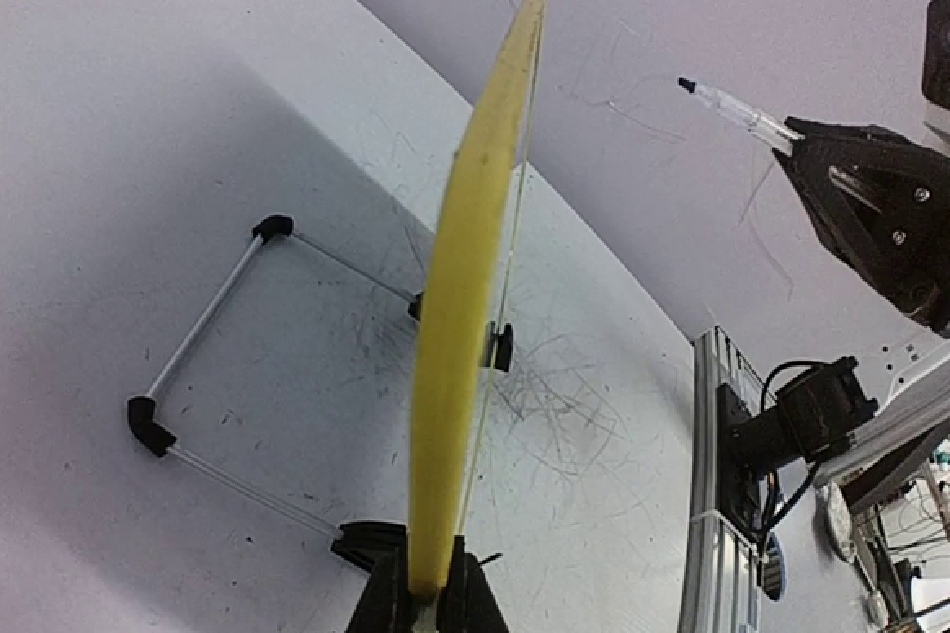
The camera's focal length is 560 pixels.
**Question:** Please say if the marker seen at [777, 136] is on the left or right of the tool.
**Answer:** right

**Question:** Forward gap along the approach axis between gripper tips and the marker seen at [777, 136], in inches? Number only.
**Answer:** 4.8

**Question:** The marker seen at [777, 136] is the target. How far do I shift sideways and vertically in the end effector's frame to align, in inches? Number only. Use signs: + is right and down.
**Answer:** 5.1, -2.5

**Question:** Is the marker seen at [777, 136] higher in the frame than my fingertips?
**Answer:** yes

